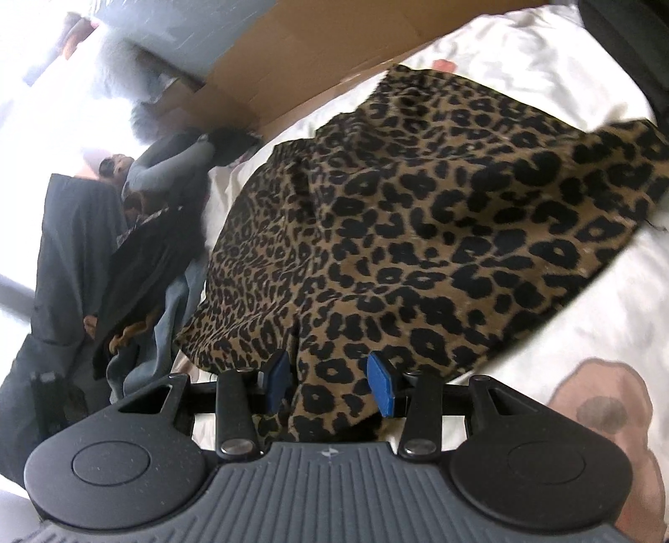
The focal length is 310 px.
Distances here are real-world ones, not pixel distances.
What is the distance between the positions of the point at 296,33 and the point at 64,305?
879 mm

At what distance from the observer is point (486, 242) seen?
0.20 metres

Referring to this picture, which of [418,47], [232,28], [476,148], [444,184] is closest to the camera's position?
[444,184]

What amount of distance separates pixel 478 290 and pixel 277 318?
0.19m

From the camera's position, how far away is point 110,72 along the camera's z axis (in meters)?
0.53

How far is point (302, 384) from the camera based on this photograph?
222 millimetres

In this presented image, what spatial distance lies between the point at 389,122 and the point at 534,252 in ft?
0.72

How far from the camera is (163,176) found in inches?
25.85

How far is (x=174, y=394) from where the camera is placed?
7.0 cm

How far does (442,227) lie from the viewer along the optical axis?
0.710 ft

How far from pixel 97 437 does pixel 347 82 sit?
64.3 cm

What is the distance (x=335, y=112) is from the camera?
1.477ft

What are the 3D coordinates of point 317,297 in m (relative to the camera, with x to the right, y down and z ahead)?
(-0.012, 0.013, 0.275)

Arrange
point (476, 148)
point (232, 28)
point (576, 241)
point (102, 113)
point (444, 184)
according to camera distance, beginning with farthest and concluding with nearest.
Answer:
point (102, 113), point (232, 28), point (476, 148), point (444, 184), point (576, 241)

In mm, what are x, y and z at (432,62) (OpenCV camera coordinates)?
(137, -296, 324)

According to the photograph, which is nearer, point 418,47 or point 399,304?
point 399,304

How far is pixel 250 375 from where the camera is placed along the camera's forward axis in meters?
0.09

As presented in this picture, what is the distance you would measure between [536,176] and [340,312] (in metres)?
0.17

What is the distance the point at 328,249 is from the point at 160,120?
32.15 inches

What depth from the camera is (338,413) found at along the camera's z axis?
20.0cm

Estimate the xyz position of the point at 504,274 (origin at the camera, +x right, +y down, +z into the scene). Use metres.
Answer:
(0.109, -0.005, 0.175)

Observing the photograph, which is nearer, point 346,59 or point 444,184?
point 444,184

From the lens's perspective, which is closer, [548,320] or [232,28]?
[548,320]
